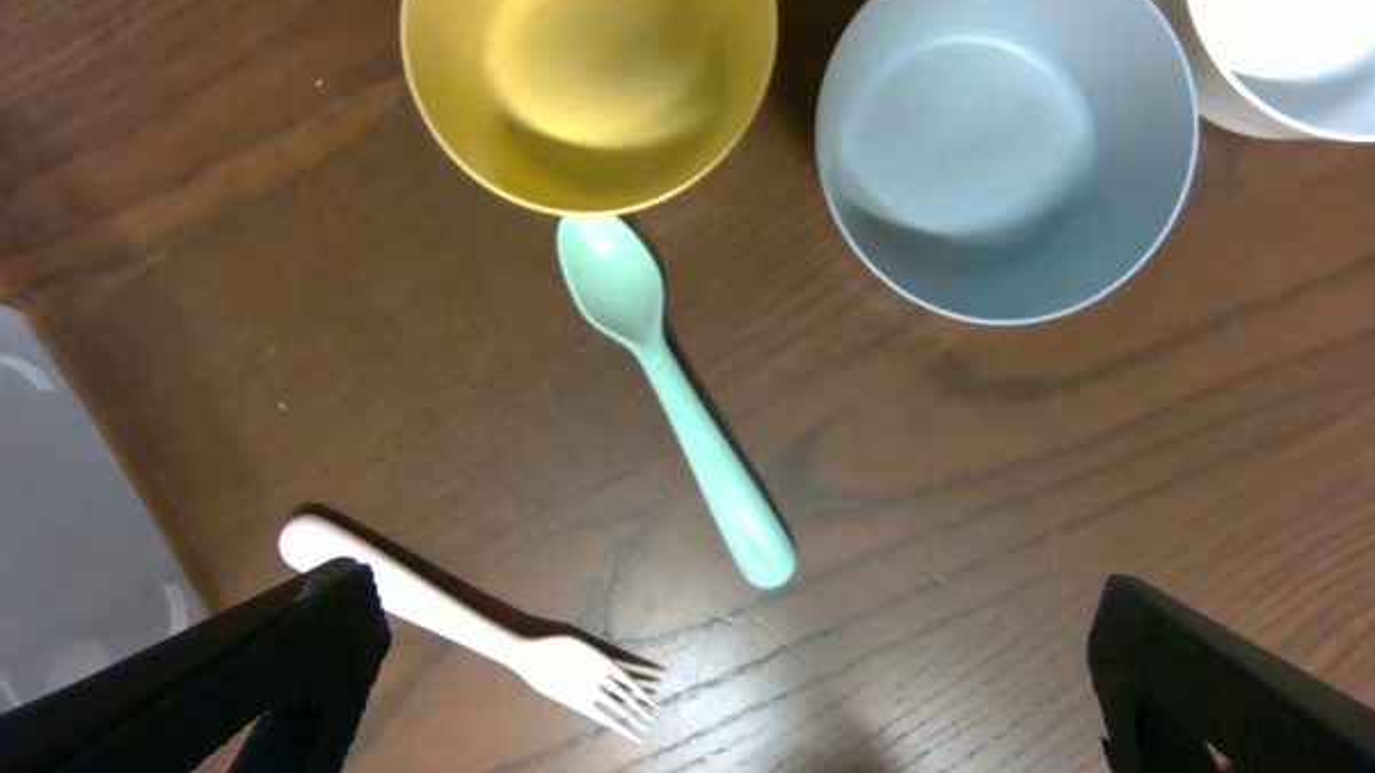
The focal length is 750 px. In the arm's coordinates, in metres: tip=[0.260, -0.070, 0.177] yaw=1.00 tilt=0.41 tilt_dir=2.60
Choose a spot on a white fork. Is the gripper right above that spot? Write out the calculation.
White fork: pixel (479, 623)
Where the gripper would land: (733, 438)
Error right in the image ~ -0.098 m
Error up in the image ~ -0.073 m
Image right, in the arm's axes = (cos(yaw), sin(yaw)) = (cos(1.00), sin(1.00)) = (0.540, 0.841)
Image up, in the arm's axes = (-sin(yaw), cos(yaw)) = (-0.841, 0.540)
Move = error right * image right + error up * image up = -0.098 * (0.540, 0.841) + (-0.073) * (-0.841, 0.540) = (0.008, -0.122) m
Goal = tip + move = (0.260, -0.070) + (0.008, -0.122) = (0.268, -0.192) m
Distance to move = sqrt(0.008**2 + (-0.122)**2) = 0.122 m
Lined up (within 0.02 m)? 0.122 >= 0.02, so no
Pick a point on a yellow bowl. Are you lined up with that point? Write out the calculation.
Yellow bowl: pixel (591, 69)
Where the gripper would land: (733, 438)
Error right in the image ~ -0.054 m
Error up in the image ~ 0.139 m
Image right, in the arm's axes = (cos(yaw), sin(yaw)) = (cos(1.00), sin(1.00)) = (0.540, 0.841)
Image up, in the arm's axes = (-sin(yaw), cos(yaw)) = (-0.841, 0.540)
Move = error right * image right + error up * image up = -0.054 * (0.540, 0.841) + 0.139 * (-0.841, 0.540) = (-0.146, 0.030) m
Goal = tip + move = (0.260, -0.070) + (-0.146, 0.030) = (0.114, -0.040) m
Distance to move = sqrt((-0.146)**2 + 0.030**2) = 0.149 m
Lined up (within 0.02 m)? 0.149 >= 0.02, so no
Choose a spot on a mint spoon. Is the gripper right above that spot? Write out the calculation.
Mint spoon: pixel (676, 408)
Where the gripper would land: (733, 438)
Error right in the image ~ -0.022 m
Error up in the image ~ 0.012 m
Image right, in the arm's axes = (cos(yaw), sin(yaw)) = (cos(1.00), sin(1.00)) = (0.540, 0.841)
Image up, in the arm's axes = (-sin(yaw), cos(yaw)) = (-0.841, 0.540)
Move = error right * image right + error up * image up = -0.022 * (0.540, 0.841) + 0.012 * (-0.841, 0.540) = (-0.022, -0.012) m
Goal = tip + move = (0.260, -0.070) + (-0.022, -0.012) = (0.238, -0.082) m
Distance to move = sqrt((-0.022)**2 + (-0.012)**2) = 0.025 m
Lined up (within 0.02 m)? 0.025 >= 0.02, so no
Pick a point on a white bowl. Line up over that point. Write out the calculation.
White bowl: pixel (1325, 33)
Where the gripper would land: (733, 438)
Error right in the image ~ 0.217 m
Error up in the image ~ 0.153 m
Image right, in the arm's axes = (cos(yaw), sin(yaw)) = (cos(1.00), sin(1.00)) = (0.540, 0.841)
Image up, in the arm's axes = (-sin(yaw), cos(yaw)) = (-0.841, 0.540)
Move = error right * image right + error up * image up = 0.217 * (0.540, 0.841) + 0.153 * (-0.841, 0.540) = (-0.011, 0.265) m
Goal = tip + move = (0.260, -0.070) + (-0.011, 0.265) = (0.249, 0.195) m
Distance to move = sqrt((-0.011)**2 + 0.265**2) = 0.265 m
Lined up before moving (within 0.02 m)? 0.265 >= 0.02, so no
